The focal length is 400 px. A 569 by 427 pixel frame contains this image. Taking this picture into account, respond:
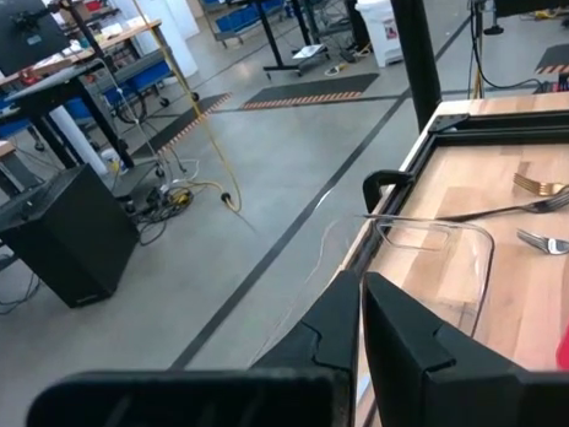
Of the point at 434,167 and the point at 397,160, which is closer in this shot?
the point at 434,167

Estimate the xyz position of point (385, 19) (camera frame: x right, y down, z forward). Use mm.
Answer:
(899, -1719, 3441)

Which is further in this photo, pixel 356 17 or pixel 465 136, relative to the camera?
pixel 356 17

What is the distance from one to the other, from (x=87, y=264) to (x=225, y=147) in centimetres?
166.0

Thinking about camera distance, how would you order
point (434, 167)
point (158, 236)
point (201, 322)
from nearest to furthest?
1. point (434, 167)
2. point (201, 322)
3. point (158, 236)

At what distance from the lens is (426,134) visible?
2.236 feet

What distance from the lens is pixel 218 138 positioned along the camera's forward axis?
373.7cm

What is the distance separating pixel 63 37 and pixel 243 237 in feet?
6.538

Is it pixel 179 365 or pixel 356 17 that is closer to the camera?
pixel 179 365

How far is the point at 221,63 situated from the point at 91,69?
3.210 metres

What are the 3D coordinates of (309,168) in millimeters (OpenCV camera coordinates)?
(176, -300, 2670)

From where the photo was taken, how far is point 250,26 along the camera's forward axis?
5791mm

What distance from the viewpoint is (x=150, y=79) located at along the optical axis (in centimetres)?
442.8

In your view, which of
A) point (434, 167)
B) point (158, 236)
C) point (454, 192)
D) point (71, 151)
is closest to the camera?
point (454, 192)

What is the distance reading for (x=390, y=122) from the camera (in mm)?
2792

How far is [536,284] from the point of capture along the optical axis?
0.387 meters

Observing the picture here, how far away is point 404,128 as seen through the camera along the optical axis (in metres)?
2.655

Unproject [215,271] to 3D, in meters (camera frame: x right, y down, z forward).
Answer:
(-0.353, 0.304, 2.111)

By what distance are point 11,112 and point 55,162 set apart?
58.0 cm

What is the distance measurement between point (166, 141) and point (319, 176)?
2058 mm

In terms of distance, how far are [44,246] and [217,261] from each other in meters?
0.822

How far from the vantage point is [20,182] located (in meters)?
2.460

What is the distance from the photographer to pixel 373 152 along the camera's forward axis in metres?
2.533
